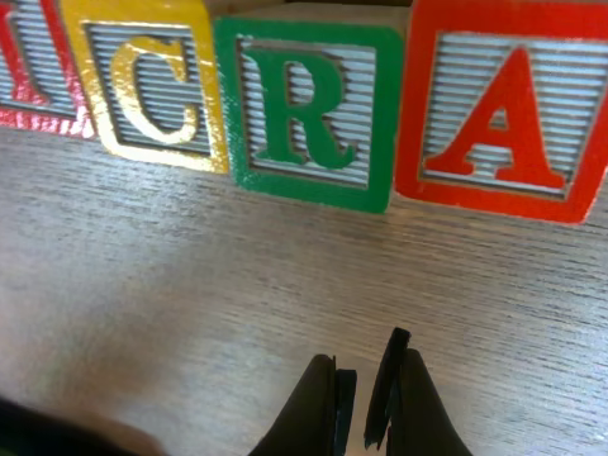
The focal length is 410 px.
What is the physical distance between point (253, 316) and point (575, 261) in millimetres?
102

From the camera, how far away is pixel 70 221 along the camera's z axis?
15.9 centimetres

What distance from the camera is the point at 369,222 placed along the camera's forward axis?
0.110 metres

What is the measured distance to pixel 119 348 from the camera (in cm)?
19.7

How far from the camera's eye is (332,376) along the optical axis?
7.8cm

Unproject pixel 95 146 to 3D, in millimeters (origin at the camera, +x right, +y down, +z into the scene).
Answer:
(-65, -26, 134)

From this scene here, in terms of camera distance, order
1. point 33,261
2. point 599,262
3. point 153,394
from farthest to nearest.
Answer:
point 153,394
point 33,261
point 599,262

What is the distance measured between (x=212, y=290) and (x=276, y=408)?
64 millimetres

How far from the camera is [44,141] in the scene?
0.463ft

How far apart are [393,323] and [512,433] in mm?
58

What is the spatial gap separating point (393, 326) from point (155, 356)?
11.6 centimetres

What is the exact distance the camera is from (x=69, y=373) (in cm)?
23.2

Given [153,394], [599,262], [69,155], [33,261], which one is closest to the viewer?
[599,262]

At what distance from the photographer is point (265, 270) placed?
0.440 ft

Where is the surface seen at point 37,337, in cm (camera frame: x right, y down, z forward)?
(-13.7, 5.7, 22.3)

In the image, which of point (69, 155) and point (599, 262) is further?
point (69, 155)

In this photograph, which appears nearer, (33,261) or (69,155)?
(69,155)

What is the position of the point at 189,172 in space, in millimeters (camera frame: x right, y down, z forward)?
(-34, -16, 125)

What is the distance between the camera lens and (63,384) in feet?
0.796

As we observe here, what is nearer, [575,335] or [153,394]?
[575,335]

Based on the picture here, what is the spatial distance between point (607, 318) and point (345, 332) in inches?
2.94

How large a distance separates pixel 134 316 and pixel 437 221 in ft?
0.441

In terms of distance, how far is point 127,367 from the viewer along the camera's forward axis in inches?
8.03
